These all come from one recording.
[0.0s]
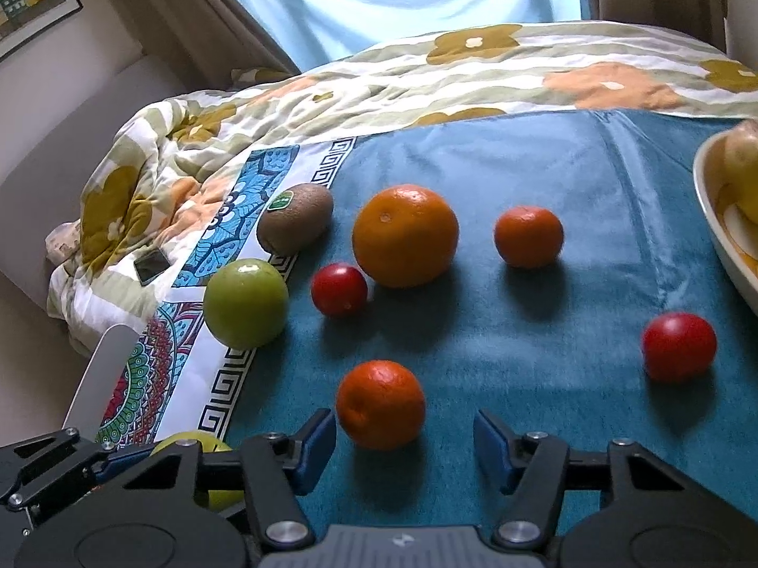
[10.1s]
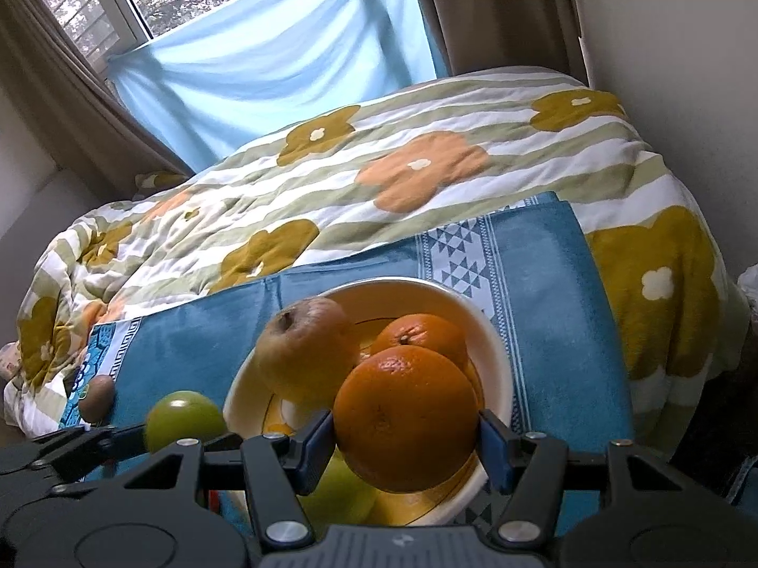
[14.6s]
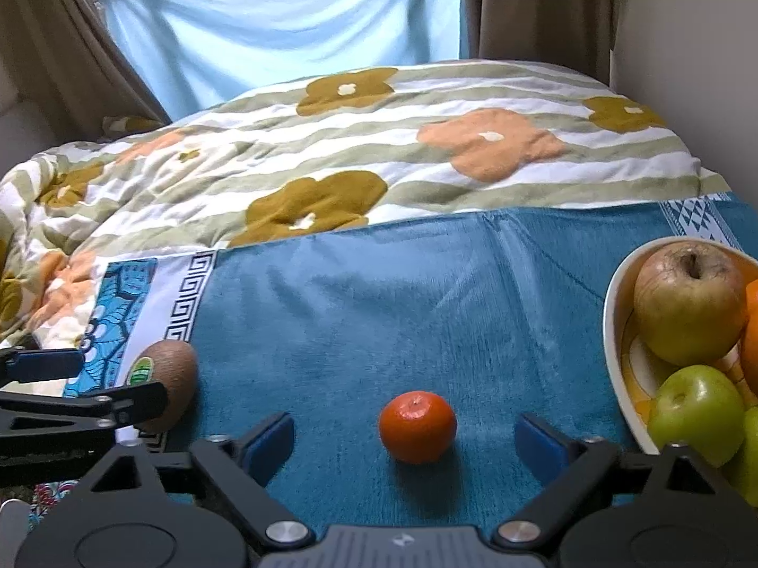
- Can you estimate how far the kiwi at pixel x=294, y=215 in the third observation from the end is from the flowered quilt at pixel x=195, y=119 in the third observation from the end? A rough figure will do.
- Around 122 centimeters
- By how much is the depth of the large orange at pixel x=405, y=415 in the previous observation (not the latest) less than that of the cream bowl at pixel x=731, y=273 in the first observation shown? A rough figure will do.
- 2 centimeters
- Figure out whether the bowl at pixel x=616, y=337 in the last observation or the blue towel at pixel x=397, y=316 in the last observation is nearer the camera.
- The bowl
